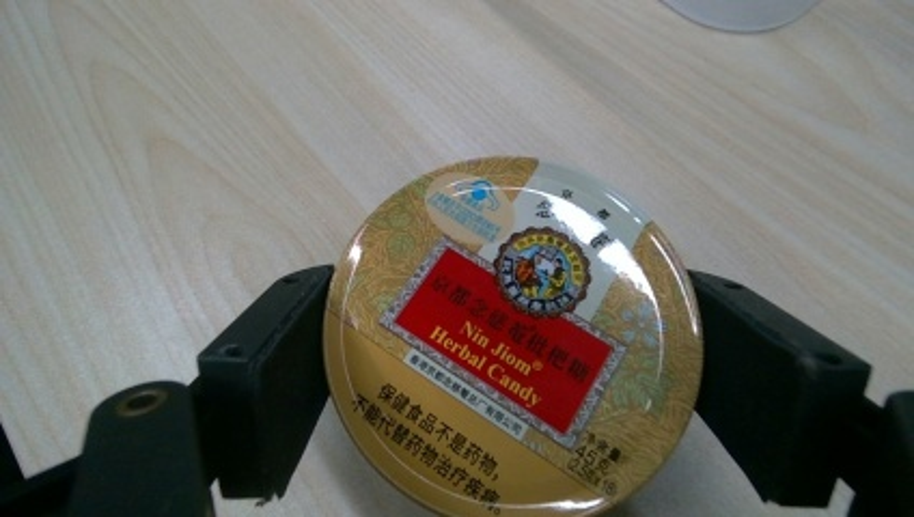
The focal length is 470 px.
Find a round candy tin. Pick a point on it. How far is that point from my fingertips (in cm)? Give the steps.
Where the fingertips would meet: at (493, 285), depth ~ 11.2 cm
Round candy tin: at (511, 334), depth ~ 7.8 cm
Forward = object depth - fingertip depth = 7.8 - 11.2 = -3.4 cm
Right of the fingertips ~ 0.0 cm
Down from the fingertips ~ 0.6 cm
Straight-line distance = sqrt(forward**2 + right**2 + down**2) = sqrt((-3.4)**2 + 0.0**2 + 0.6**2) = 3.5 cm
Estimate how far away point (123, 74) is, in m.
0.159
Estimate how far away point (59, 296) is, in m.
0.130
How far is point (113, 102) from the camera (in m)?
0.154
